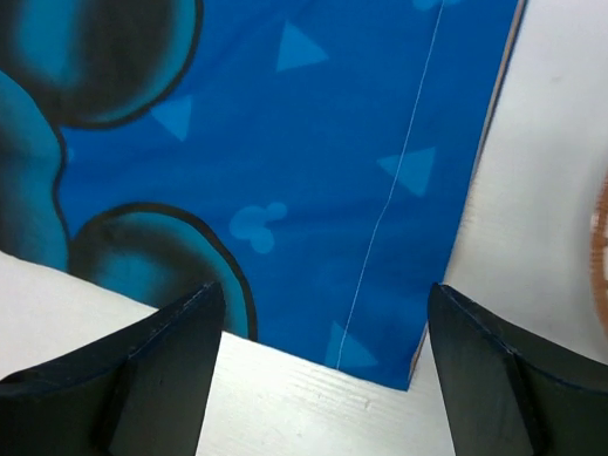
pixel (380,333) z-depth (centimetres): 27
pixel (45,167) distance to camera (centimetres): 32
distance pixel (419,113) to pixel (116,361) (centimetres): 22
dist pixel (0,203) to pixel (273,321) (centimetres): 22
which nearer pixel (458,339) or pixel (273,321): pixel (458,339)
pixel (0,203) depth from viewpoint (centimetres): 33
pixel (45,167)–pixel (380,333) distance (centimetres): 25
